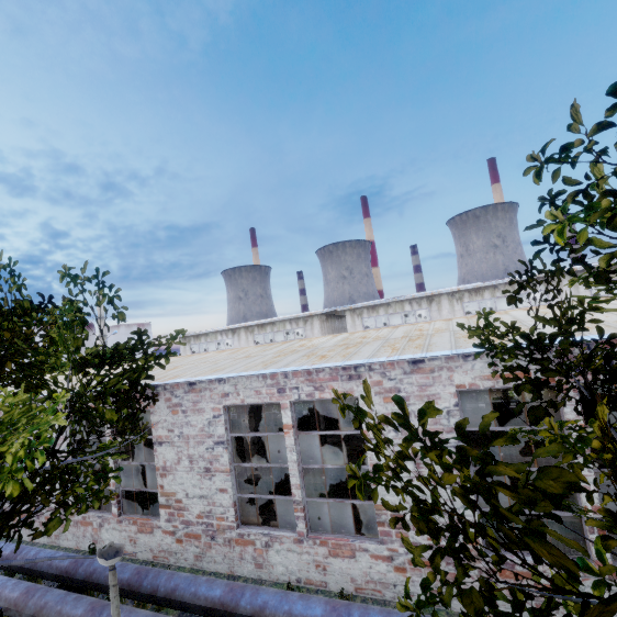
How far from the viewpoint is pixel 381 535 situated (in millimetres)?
7560

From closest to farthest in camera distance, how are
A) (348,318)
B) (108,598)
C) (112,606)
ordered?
(112,606), (108,598), (348,318)

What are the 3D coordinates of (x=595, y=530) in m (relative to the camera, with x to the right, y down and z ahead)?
(4.97, 3.88, 6.21)

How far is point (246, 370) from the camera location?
9.34m

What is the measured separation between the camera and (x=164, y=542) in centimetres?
980

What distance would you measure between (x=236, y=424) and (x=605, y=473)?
22970 mm

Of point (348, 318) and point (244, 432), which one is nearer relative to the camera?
point (244, 432)

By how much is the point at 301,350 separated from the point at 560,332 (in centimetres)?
817

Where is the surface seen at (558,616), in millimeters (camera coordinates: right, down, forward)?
(4443, 5517, 6357)

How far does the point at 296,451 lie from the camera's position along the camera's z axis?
8442mm

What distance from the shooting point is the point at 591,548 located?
6.28 metres

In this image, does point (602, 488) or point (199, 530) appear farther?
point (602, 488)

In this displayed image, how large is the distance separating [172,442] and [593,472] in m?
9.55

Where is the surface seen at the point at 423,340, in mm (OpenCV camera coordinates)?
(2896, 853, 9006)

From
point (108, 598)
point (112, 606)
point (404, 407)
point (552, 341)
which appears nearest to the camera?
point (404, 407)

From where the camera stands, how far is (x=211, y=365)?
1176 cm

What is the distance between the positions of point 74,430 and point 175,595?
12.4ft

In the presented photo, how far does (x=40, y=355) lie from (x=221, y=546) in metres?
7.10

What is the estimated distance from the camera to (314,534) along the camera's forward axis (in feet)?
27.1

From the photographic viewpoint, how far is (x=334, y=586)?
25.9ft

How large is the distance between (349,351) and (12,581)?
9232 mm

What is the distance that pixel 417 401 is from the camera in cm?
738

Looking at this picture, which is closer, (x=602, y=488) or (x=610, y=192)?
(x=610, y=192)
